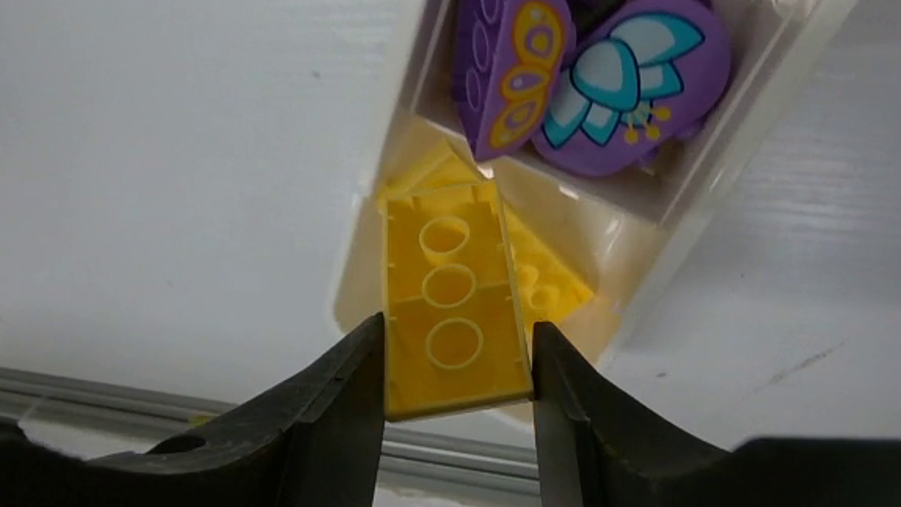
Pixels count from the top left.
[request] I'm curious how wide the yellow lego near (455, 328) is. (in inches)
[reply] Probably around 1.2 inches.
